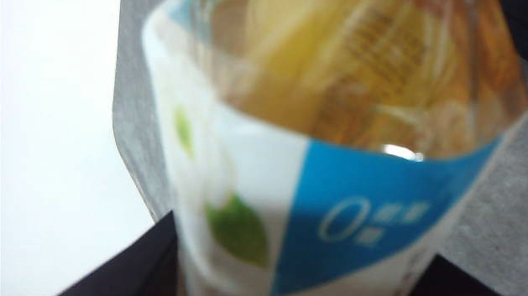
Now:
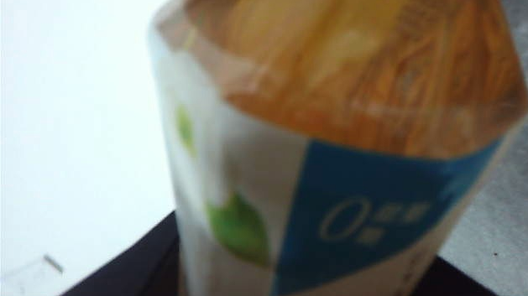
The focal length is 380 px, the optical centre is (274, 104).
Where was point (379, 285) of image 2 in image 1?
on the gripper
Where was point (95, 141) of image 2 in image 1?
out of view
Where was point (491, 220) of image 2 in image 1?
hidden
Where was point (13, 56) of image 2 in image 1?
out of view
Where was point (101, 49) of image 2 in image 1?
out of view
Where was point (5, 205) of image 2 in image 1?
out of view
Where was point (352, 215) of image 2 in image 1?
on the gripper
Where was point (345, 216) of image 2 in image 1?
on the gripper
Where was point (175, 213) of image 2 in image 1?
on the gripper
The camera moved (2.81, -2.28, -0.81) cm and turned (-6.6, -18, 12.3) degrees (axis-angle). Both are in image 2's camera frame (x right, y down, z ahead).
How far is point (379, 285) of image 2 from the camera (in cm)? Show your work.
Same point in image 1: it moves with the camera, so can't triangulate
Estimated depth: about 8.1 cm
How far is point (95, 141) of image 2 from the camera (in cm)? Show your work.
Same point in image 1: out of view, so can't triangulate
Estimated depth: about 66.6 cm
